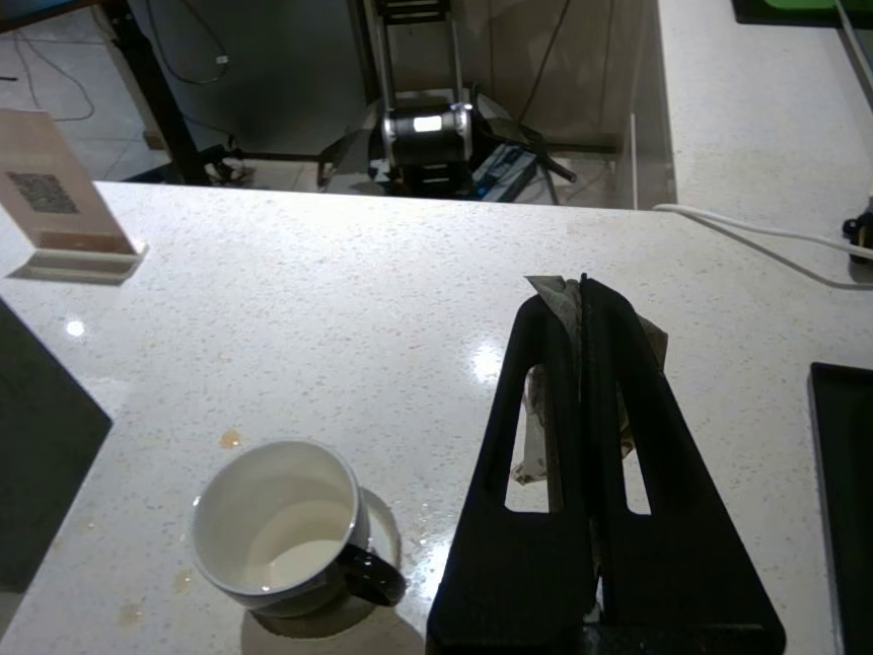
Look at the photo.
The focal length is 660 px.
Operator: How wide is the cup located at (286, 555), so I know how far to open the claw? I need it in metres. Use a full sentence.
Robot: From the image, the width of the cup located at (286, 555) is estimated at 0.093 metres.
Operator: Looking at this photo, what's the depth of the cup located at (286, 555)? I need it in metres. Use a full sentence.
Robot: The scene depth at the cup located at (286, 555) is 0.417 metres.
